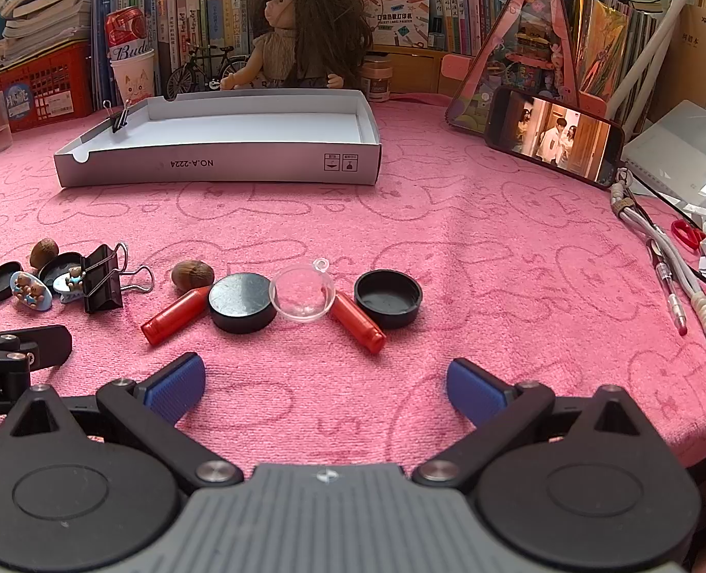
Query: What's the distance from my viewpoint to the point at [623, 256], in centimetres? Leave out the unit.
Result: 24.7
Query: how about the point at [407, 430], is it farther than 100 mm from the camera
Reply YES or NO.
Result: YES.
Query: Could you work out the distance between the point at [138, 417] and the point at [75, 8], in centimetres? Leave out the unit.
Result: 72.6
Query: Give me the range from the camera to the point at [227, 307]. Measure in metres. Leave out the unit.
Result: 0.171
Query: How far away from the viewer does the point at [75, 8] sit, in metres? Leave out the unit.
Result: 0.385
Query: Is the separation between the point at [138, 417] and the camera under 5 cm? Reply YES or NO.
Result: NO.
